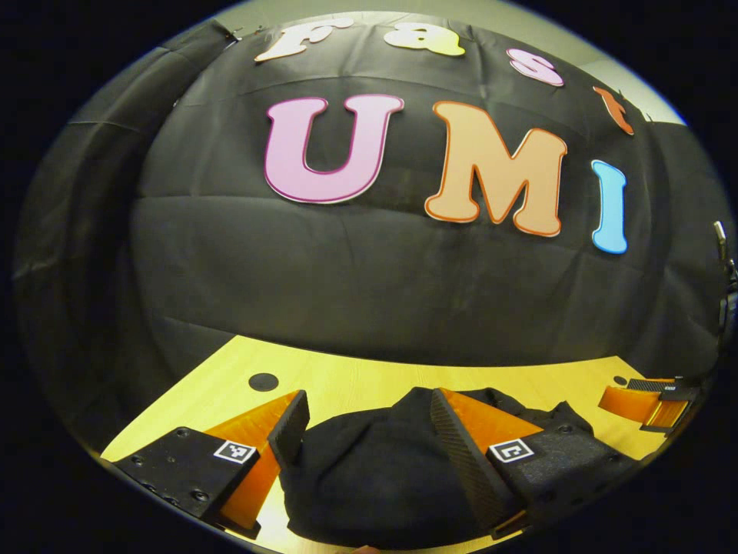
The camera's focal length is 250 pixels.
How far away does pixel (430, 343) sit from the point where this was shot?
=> approximately 48.8 centimetres
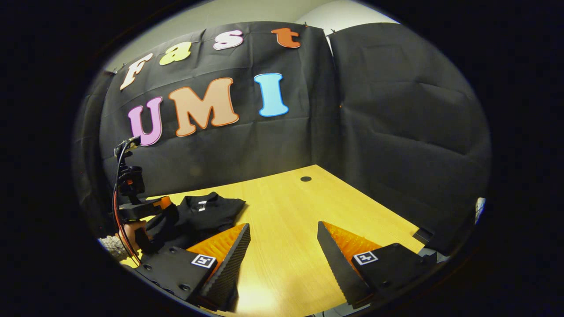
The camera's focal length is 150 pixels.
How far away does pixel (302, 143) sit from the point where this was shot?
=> approximately 82.8 centimetres
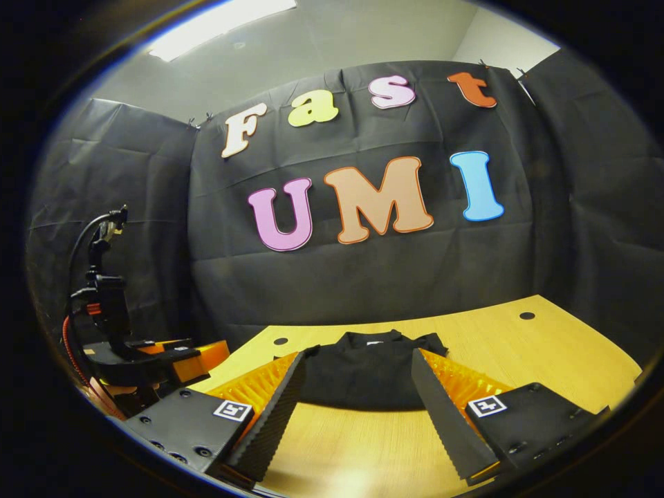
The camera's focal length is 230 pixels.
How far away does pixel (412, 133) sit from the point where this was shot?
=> approximately 72.5 centimetres
